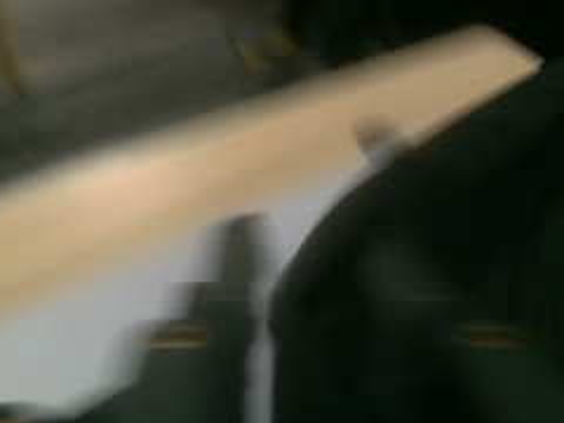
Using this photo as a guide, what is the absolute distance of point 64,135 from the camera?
1324 mm

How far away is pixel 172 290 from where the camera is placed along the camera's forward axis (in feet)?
0.96

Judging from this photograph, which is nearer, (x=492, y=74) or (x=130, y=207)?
(x=130, y=207)

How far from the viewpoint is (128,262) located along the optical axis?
0.997 ft

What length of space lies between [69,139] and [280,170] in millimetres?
1086

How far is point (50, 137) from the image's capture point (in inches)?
51.65

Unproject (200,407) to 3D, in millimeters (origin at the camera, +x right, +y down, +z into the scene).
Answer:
(-10, 23, 59)

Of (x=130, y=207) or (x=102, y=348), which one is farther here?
(x=130, y=207)

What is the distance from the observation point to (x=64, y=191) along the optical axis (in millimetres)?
356

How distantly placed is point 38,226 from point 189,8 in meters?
1.59

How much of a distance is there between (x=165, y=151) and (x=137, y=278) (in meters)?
0.13

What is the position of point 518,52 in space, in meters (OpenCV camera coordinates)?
(0.258, -0.173, 0.576)

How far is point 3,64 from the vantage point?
1.30 metres

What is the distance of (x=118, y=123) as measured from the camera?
138.6 cm

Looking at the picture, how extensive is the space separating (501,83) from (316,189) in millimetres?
276

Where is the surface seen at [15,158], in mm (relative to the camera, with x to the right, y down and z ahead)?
(-670, -133, 1246)

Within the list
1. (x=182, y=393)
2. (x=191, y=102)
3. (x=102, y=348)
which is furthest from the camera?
(x=191, y=102)

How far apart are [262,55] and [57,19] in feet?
2.13

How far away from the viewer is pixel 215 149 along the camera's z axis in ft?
1.33

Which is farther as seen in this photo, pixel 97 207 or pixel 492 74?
pixel 492 74

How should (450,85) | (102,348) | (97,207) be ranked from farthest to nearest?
(450,85), (97,207), (102,348)

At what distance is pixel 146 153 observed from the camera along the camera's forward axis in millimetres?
393

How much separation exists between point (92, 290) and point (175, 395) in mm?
246
